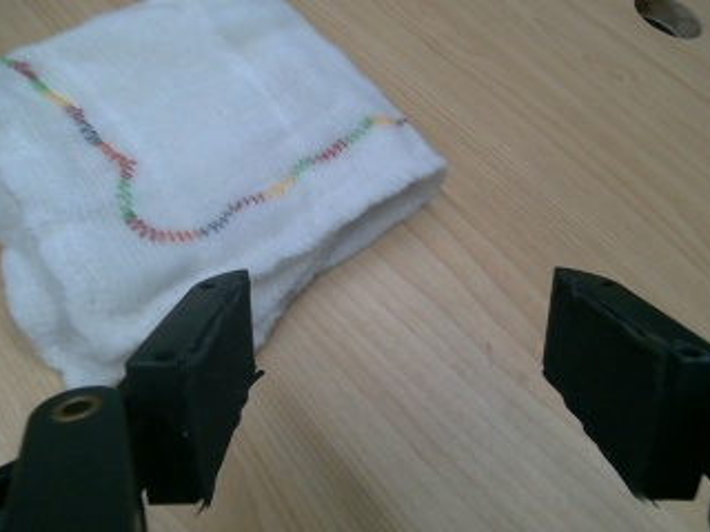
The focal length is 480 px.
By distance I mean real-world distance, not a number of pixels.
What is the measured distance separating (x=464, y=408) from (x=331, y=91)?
0.406ft

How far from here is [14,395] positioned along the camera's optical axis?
0.14m

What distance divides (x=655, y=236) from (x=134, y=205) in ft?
0.73

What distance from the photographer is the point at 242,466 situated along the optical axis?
14.6 cm

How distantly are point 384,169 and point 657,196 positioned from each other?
0.15 meters

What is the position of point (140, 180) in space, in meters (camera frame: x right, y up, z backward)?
(-0.070, 0.028, -0.156)

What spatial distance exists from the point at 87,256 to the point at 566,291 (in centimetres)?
13.1

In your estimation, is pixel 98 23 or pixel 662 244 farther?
pixel 662 244

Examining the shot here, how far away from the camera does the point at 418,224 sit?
20.2 cm

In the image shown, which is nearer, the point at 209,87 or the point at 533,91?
the point at 209,87

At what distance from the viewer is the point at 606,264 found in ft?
0.69

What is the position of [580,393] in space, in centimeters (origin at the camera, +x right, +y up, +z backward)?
(4.0, -2.3, -8.5)

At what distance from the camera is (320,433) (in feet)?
0.51

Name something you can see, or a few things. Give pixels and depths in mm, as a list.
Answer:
- cloth [189, 176]: 161 mm

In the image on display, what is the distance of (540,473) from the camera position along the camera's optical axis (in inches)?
6.34

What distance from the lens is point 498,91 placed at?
0.26 meters

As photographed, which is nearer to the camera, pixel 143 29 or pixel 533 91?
pixel 143 29

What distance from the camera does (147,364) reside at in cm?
6.5
